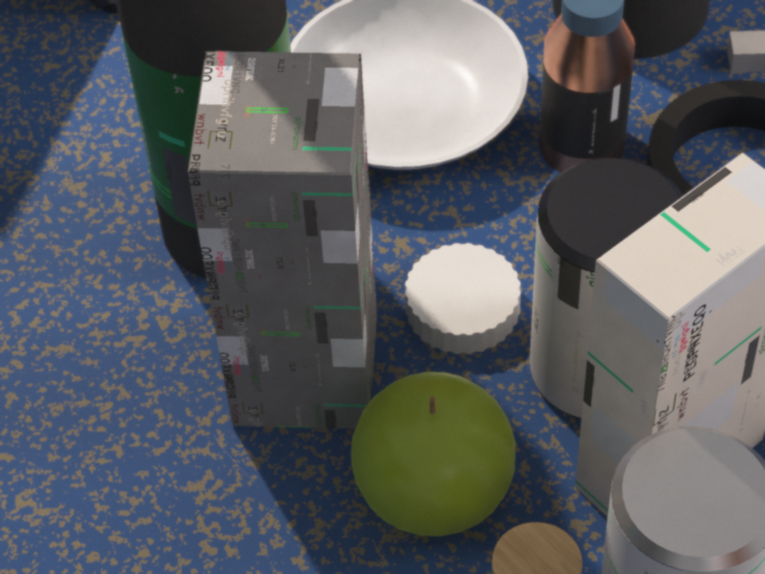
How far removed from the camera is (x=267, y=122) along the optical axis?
30.70 inches

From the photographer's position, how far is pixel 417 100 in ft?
3.390

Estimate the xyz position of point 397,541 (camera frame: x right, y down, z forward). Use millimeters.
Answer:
(7, 117, 873)

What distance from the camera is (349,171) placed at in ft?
2.502

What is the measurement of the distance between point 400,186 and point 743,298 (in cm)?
27.5

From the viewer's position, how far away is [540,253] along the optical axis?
84.0cm

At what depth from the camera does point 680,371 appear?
77.3 cm

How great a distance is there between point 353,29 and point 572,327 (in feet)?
0.899

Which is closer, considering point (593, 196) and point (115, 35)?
point (593, 196)

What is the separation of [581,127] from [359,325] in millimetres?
195

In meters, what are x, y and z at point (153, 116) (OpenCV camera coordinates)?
(-0.106, -0.079, 0.884)

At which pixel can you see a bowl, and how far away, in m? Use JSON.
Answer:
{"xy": [425, 75], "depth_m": 1.044}

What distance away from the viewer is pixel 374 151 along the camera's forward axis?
1010 mm

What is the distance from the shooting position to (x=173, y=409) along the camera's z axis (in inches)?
36.25

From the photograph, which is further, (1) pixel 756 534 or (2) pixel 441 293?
(2) pixel 441 293

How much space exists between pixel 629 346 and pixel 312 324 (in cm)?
15.1

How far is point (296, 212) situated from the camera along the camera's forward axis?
782mm

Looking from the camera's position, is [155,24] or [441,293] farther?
[441,293]
